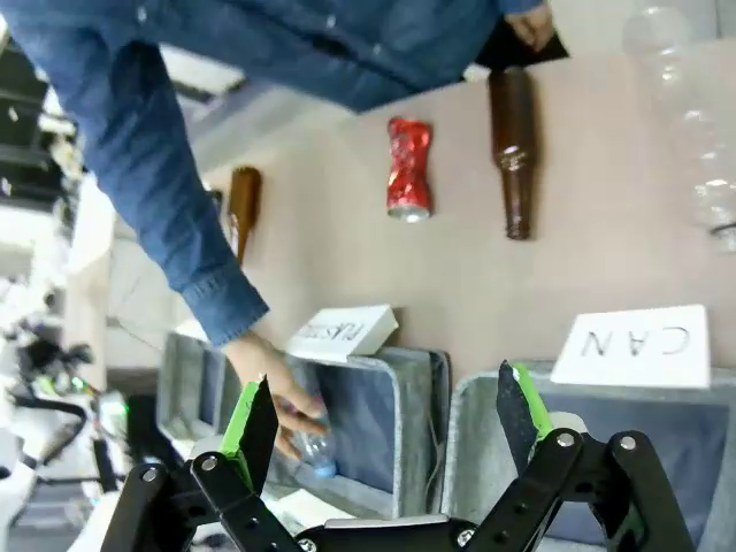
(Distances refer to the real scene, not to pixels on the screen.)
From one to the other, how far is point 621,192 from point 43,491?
537.2 centimetres

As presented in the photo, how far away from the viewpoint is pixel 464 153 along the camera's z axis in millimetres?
487

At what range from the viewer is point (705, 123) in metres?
0.295

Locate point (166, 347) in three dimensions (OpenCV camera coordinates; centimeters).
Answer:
(-42.7, 13.6, 81.5)

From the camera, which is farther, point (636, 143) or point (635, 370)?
point (636, 143)

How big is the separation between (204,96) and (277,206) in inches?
115.43

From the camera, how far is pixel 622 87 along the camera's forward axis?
35.5 centimetres

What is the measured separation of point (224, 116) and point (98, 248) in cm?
158.4

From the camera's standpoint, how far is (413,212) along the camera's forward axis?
50.7cm

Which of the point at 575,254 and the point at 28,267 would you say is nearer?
the point at 575,254

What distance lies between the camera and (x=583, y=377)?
0.931 ft

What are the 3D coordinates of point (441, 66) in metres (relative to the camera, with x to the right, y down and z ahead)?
(0.102, -0.303, 0.525)

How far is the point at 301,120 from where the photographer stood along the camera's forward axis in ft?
7.144

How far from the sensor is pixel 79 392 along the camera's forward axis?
1531 millimetres

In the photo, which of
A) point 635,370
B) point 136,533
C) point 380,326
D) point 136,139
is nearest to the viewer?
point 136,533

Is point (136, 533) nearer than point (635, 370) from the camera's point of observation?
Yes

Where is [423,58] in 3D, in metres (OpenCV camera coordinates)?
(0.075, -0.302, 0.504)

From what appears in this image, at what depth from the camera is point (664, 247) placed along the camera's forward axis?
328mm

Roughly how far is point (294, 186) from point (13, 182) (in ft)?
14.705

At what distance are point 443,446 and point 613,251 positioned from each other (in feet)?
0.913

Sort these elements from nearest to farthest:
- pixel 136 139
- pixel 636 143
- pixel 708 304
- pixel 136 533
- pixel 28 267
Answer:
pixel 136 533, pixel 708 304, pixel 636 143, pixel 136 139, pixel 28 267

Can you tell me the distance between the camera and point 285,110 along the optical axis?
90.29 inches

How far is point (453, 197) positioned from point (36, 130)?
4299 mm
